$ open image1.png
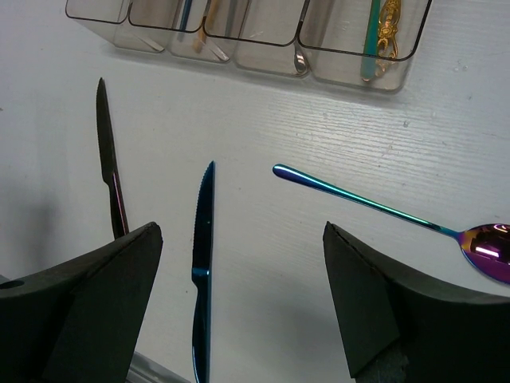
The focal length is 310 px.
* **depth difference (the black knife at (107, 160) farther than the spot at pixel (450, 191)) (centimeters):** 10.8
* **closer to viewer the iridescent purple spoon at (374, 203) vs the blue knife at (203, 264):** iridescent purple spoon
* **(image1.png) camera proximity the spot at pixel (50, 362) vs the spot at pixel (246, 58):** spot at pixel (50, 362)
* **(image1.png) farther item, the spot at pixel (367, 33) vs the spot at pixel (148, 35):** spot at pixel (148, 35)
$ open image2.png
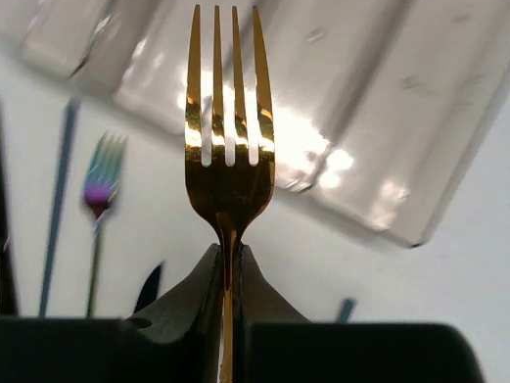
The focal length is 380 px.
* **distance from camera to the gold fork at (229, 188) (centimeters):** 13.3
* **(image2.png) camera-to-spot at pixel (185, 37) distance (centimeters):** 29.0
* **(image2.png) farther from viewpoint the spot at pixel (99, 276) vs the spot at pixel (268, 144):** spot at pixel (99, 276)
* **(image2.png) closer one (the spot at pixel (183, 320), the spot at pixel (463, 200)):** spot at pixel (183, 320)
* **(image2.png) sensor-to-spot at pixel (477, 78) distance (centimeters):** 29.6
